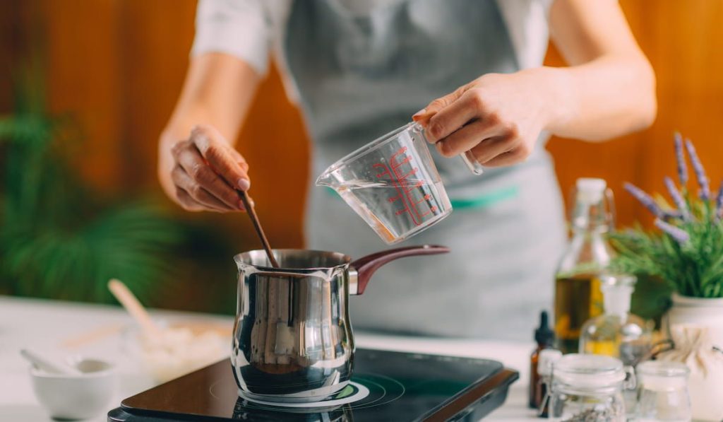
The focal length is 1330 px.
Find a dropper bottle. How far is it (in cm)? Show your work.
Pixel: (534, 360)
Endpoints: (532, 408), (546, 310)
Size in the image = √((546 − 532)² + (408 − 310)²) = 99 px
Actual size ≈ 10.7 cm
Depth = focal length × actual size ÷ size in the image = 1330 × 10.7 ÷ 99 = 143.7 cm
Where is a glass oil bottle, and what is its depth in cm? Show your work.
Pixel: (583, 262)
Endpoints: (566, 352), (598, 179)
Size in the image = √((598 − 566)² + (352 − 179)²) = 176 px
Actual size ≈ 20.0 cm
Depth = focal length × actual size ÷ size in the image = 1330 × 20.0 ÷ 176 = 151.1 cm
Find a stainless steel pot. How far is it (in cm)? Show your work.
Pixel: (300, 321)
Endpoints: (243, 394), (409, 247)
Size in the image = √((409 − 243)² + (394 − 247)²) = 222 px
Actual size ≈ 20.7 cm
Depth = focal length × actual size ÷ size in the image = 1330 × 20.7 ÷ 222 = 124.0 cm
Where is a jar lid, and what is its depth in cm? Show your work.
Pixel: (588, 370)
Endpoints: (552, 369), (625, 372)
Size in the image = √((625 − 552)² + (372 − 369)²) = 73 px
Actual size ≈ 6.9 cm
Depth = focal length × actual size ÷ size in the image = 1330 × 6.9 ÷ 73 = 125.7 cm
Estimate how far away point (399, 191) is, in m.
1.280
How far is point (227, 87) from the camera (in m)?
1.954
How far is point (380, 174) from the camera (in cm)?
125.9
